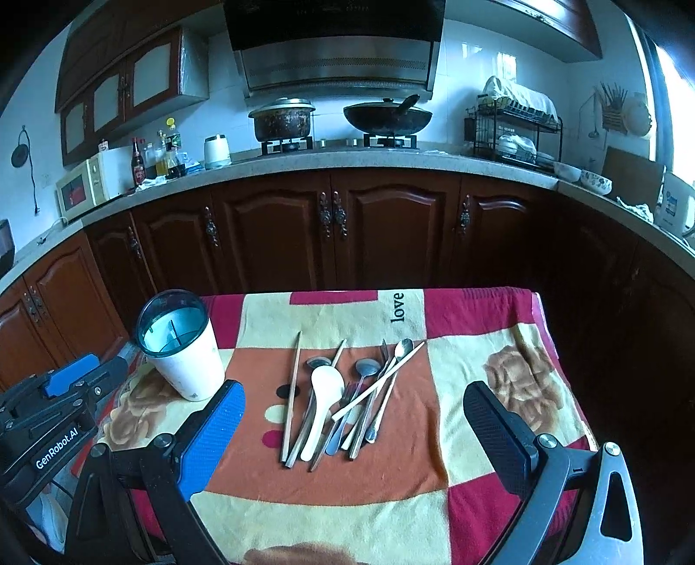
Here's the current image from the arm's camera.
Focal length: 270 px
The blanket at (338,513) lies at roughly 23 centimetres from the camera.
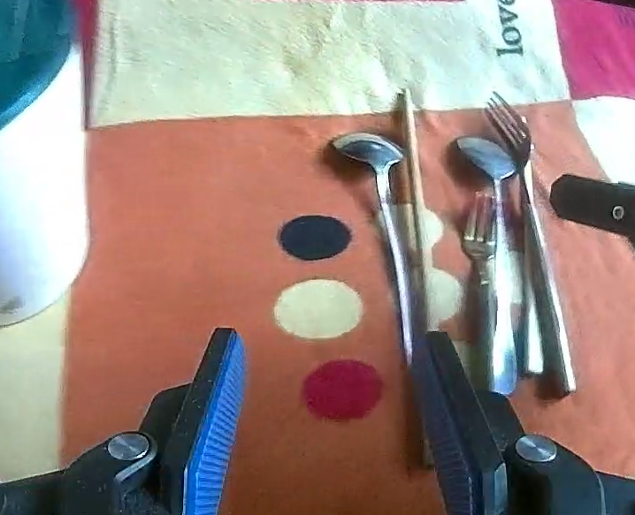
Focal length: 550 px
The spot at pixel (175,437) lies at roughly 8 centimetres from the camera.
